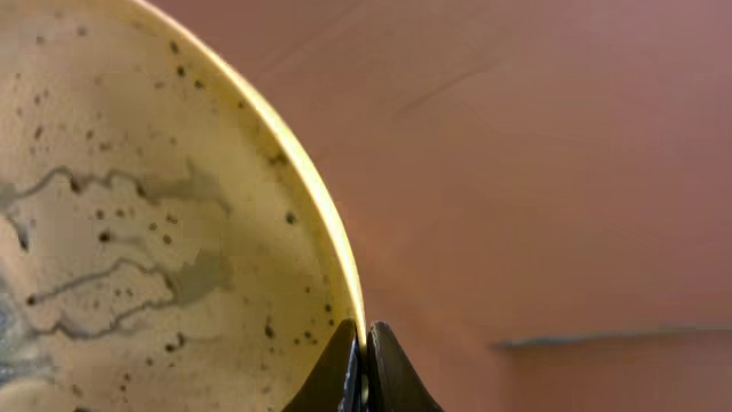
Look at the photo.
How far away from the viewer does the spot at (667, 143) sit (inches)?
17.9 in.
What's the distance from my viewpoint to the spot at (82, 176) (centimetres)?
I'd estimate 12.2 cm.
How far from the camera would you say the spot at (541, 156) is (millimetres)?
Roughly 504 mm from the viewpoint.
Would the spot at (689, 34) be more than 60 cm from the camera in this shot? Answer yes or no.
No.
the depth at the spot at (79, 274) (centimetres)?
About 13.0 cm.
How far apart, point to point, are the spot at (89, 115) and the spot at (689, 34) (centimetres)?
About 50.5 cm.
